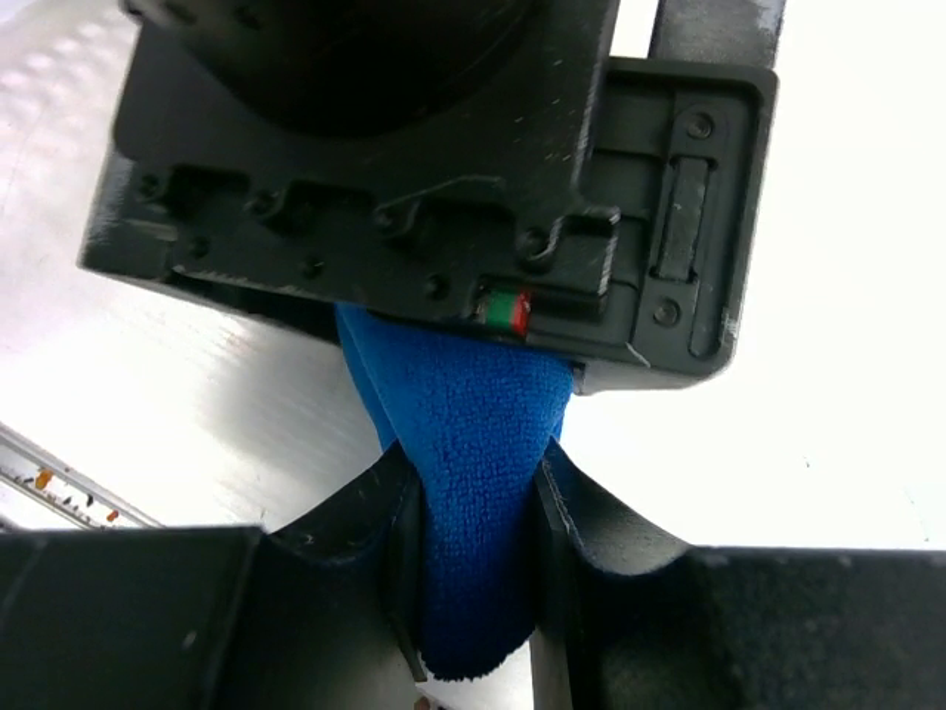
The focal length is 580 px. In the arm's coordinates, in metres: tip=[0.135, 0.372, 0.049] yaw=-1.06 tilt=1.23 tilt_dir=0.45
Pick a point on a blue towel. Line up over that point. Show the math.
Blue towel: at (470, 407)
Going straight down, the gripper lands at: (479, 434)
Gap right in the picture ≈ -0.008 m
Gap up in the picture ≈ -0.005 m, ignoring height (the point only appears above the landing spot because of the viewpoint)
Picture right, in the arm's axes = (cos(yaw), sin(yaw)) = (cos(-1.06), sin(-1.06)) = (0.489, -0.872)
Picture up, in the arm's axes = (-sin(yaw), cos(yaw)) = (0.872, 0.489)
Move = gap right * picture right + gap up * picture up = -0.008 * (0.489, -0.872) + (-0.005) * (0.872, 0.489) = (-0.008, 0.005) m
Target = tip + move = (0.135, 0.372) + (-0.008, 0.005) = (0.127, 0.377) m
Distance to move = sqrt((-0.008)^2 + 0.005^2) = 0.009 m
Lined up before moving (within 0.02 m)? 0.009 < 0.02, so yes
